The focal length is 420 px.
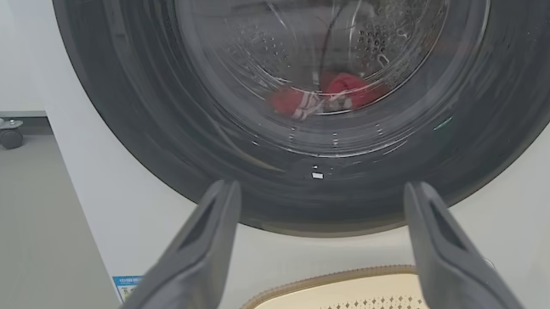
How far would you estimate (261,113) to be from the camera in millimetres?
444

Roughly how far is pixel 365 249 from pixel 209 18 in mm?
313

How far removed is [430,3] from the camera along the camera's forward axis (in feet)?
1.267

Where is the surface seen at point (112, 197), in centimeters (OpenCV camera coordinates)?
(-16.8, 4.5, 46.3)

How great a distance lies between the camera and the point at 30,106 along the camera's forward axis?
3.394 ft

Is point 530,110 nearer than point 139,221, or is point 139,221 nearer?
point 530,110

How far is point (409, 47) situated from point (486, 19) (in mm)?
87

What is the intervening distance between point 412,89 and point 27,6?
0.364 meters

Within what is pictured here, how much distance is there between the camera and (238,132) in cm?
42.0

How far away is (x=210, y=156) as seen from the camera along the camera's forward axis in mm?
403

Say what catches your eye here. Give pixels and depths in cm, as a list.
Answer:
- basket [315,287]: 48.7 cm

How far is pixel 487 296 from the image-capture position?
0.203 ft

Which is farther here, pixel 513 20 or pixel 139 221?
pixel 139 221

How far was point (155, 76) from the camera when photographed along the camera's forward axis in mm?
377

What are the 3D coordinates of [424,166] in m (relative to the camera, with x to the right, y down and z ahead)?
(0.147, 0.014, 0.399)

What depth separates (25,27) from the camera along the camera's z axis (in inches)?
14.53

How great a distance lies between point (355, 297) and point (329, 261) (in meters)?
0.053
